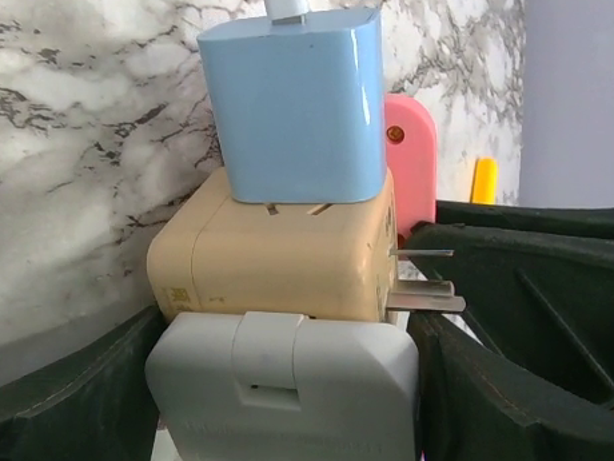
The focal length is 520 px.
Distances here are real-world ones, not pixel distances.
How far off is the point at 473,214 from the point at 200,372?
115 millimetres

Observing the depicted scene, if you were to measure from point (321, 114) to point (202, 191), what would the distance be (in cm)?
4.3

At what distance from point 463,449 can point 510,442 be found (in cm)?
2.6

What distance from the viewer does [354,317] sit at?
0.388 ft

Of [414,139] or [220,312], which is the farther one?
[414,139]

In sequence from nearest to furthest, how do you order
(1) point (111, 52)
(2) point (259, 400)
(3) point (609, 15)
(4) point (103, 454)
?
(4) point (103, 454) < (2) point (259, 400) < (1) point (111, 52) < (3) point (609, 15)

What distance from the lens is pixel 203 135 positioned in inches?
6.82

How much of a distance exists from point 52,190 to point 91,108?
2.4cm

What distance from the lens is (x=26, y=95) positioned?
12.3 centimetres

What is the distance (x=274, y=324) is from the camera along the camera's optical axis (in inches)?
4.65

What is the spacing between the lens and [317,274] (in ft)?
0.379

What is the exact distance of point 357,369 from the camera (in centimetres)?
10.9

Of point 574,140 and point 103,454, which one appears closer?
point 103,454

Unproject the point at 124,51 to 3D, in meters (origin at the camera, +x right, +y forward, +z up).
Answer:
(-0.050, 0.145, 0.049)

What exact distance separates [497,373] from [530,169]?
2.051 feet

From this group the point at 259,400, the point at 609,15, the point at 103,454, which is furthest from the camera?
the point at 609,15

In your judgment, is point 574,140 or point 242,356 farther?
point 574,140

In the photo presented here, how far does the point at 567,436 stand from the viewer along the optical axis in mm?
62

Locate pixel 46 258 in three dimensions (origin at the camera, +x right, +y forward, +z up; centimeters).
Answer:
(-6.4, 12.9, -0.7)

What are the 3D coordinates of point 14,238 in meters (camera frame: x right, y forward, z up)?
(-0.068, 0.122, -0.002)

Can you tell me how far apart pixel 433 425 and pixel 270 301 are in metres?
0.050

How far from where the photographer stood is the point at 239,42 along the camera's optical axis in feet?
0.368

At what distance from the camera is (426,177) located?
16.6 centimetres
